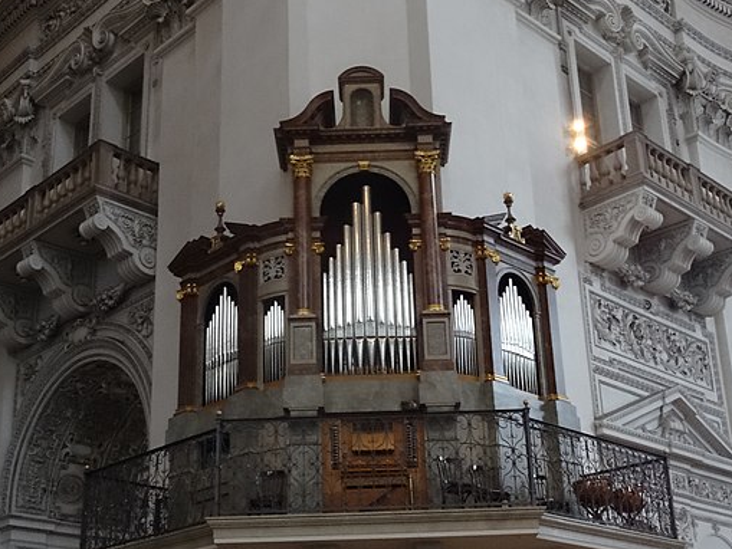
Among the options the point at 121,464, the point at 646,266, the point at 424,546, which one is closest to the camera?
the point at 424,546

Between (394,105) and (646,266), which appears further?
(646,266)

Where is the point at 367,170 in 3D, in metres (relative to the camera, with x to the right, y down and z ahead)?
(0.01, -0.84, 8.89)

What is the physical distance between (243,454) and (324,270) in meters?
1.59

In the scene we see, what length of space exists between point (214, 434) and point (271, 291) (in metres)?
1.19

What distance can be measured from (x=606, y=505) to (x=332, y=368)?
7.48 ft

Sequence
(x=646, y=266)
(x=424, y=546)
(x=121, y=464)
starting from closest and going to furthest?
(x=424, y=546) < (x=121, y=464) < (x=646, y=266)

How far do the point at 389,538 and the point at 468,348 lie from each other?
1.79 m

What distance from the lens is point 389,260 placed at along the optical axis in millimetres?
8534

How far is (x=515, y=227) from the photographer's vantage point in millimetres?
9229

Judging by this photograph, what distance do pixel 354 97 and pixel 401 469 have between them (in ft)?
10.7

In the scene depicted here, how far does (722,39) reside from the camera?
16580mm

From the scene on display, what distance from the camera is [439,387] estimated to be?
8121 mm

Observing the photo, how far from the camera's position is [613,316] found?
40.1ft

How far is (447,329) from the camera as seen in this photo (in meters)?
8.29

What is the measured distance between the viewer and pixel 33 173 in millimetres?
14686

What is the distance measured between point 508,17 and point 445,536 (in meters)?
6.84

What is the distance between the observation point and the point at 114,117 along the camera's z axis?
45.7ft

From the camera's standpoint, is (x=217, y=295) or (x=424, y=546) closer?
(x=424, y=546)

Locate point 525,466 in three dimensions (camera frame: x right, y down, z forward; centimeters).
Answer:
(118, 142, 807)

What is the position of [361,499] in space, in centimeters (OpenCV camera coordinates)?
(-3, 160, 774)

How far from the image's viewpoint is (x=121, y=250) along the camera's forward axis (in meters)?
11.6

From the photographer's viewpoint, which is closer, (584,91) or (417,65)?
(417,65)
